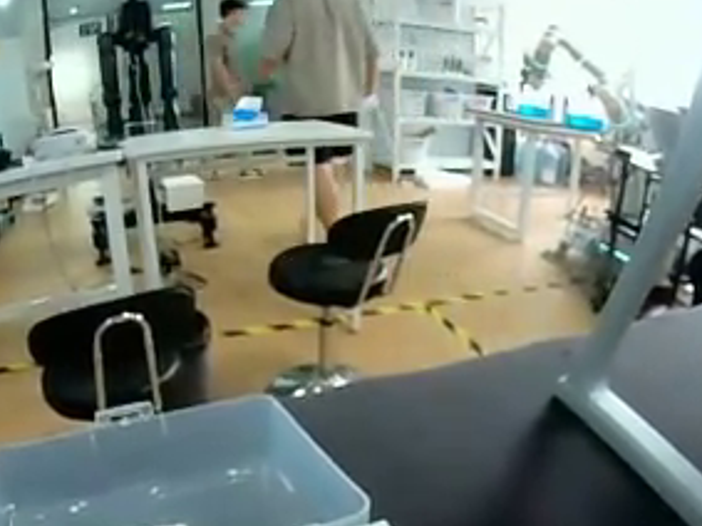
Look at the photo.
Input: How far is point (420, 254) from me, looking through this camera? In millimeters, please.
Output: Roughly 2835 millimeters.
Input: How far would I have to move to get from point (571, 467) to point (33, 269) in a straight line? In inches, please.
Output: It comes to 116.7 inches.
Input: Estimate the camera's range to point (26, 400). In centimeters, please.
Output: Depth: 143.5 centimeters.
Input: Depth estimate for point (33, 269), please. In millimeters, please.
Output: 2551 millimeters.
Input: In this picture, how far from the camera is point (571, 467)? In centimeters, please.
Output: I'd say 24.7 centimeters.
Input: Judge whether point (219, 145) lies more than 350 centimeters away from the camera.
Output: No.
